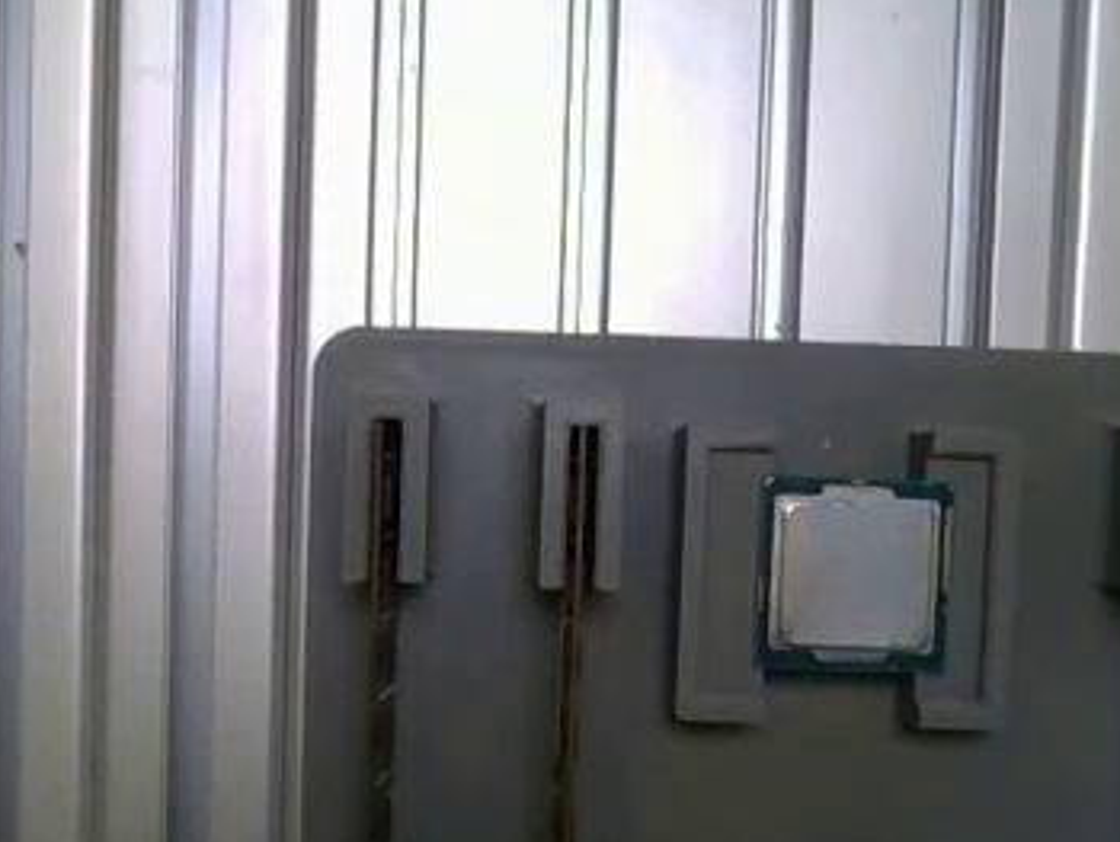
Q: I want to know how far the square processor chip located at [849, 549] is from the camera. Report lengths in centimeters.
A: ~24.0 cm.
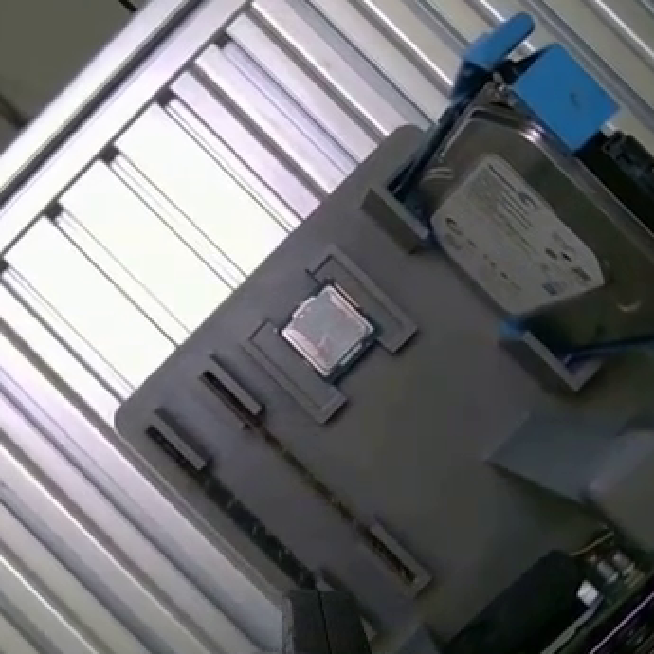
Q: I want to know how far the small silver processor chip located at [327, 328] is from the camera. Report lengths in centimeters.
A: ~34.8 cm.
